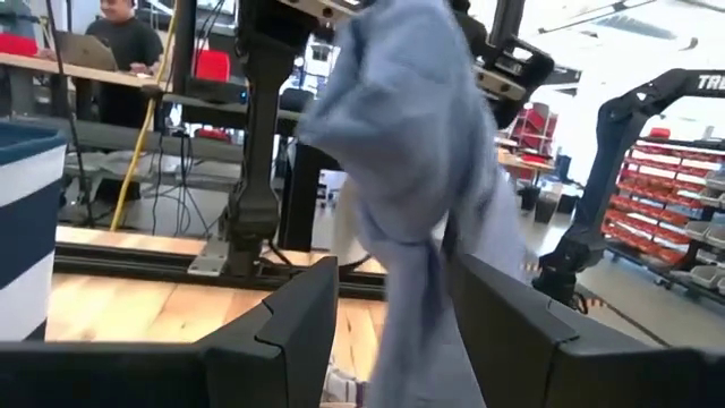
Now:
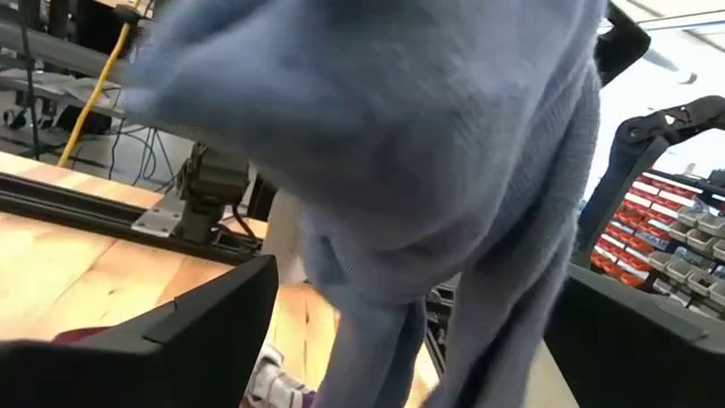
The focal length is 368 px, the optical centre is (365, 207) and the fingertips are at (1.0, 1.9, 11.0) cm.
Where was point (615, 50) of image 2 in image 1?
[531, 73]
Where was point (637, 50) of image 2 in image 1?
[545, 73]
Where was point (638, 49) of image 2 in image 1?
[546, 72]
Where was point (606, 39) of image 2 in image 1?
[528, 62]
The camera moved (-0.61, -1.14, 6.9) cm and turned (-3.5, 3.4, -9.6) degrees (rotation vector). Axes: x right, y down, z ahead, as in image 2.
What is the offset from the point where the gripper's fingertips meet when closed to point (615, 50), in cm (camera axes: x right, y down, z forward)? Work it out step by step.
In image 1: (531, 73)
Lens distortion: small
Without the rotation = (531, 73) rotated by (3.5, -3.4, 9.6) degrees = (530, 79)
Disparity in x = 530 - 615 = -85 px
Pixels from centre = 530 - 365 = 165 px
Depth = (focal length * move right - pixels from centre * move ahead) / disparity = (368 * (-0.61) - 165 * 6.9) / (-85) = (-224.48 - 1138.5) / (-85) = -1362.98 / (-85) = 16.0 cm
Right of the camera = (x - centre x) * depth / focal length = (615 - 365) * 16.0 / 368 = 10.9 cm
Down from the camera = (y - centre y) * depth / focal length = (50 - 207) * 16.0 / 368 = -6.8 cm
From the fingertips = (right, down, depth) - fingertips = (10.9, -6.8, 16.0) - (1.0, 1.9, 11.0) = (9.9, -8.7, 5.0) cm
If I closed now, would that point be between the fingertips? no
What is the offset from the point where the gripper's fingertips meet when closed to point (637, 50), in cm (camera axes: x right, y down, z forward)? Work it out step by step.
In image 1: (545, 73)
Lens distortion: small
Without the rotation = (545, 73) rotated by (3.5, -3.4, 9.6) degrees = (544, 82)
Disparity in x = 544 - 637 = -93 px
Pixels from centre = 544 - 365 = 179 px
Depth = (focal length * move right - pixels from centre * move ahead) / disparity = (368 * (-0.61) - 179 * 6.9) / (-93) = (-224.48 - 1235.1) / (-93) = -1459.58 / (-93) = 15.7 cm
Right of the camera ≈ 11.8 cm
Down from the camera ≈ -6.8 cm
From the fingertips = (right, down, depth) - fingertips = (11.8, -6.8, 15.7) - (1.0, 1.9, 11.0) = (10.8, -8.7, 4.7) cm
If I closed now, would that point be between the fingertips? no
